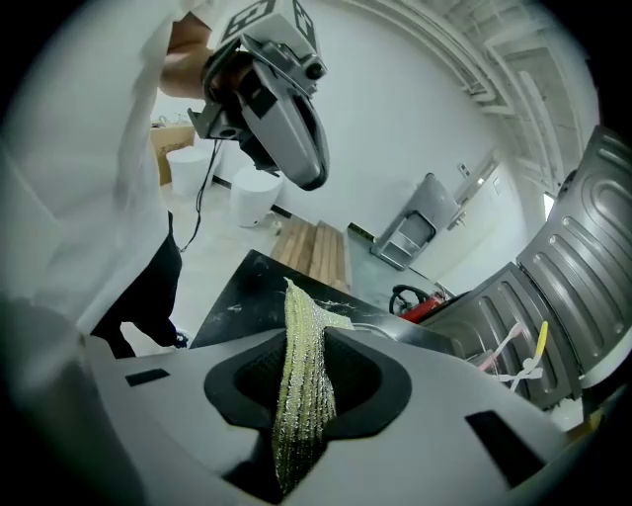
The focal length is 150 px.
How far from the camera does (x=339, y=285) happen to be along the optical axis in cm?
112.7

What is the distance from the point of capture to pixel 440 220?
1.451 metres

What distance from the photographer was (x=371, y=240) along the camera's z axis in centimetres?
194.7

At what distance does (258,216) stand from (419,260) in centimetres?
226.9

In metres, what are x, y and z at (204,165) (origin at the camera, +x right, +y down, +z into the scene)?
(-1.184, -0.949, 1.277)

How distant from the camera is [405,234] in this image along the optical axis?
62.25 inches

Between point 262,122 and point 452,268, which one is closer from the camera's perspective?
point 262,122

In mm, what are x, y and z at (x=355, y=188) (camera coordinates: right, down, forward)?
(468, -731, 1587)

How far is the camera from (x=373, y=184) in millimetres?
1522

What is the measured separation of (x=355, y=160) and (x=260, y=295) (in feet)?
5.581

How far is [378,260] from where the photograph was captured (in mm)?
1772

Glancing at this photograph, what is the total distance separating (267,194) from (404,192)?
4.912ft

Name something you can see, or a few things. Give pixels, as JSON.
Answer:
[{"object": "yellow-green scrub cloth", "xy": [302, 394]}]

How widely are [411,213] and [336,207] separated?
0.865 meters

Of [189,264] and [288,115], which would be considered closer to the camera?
[288,115]

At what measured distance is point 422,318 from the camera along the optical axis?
63.9cm

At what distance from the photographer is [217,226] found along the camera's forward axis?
4.174ft

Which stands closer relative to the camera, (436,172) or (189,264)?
(189,264)
